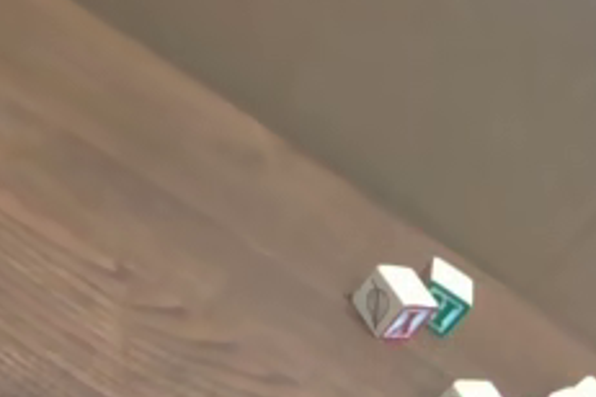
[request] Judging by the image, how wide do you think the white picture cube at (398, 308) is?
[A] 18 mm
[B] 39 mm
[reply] B
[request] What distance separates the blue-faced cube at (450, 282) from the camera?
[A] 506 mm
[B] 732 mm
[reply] A
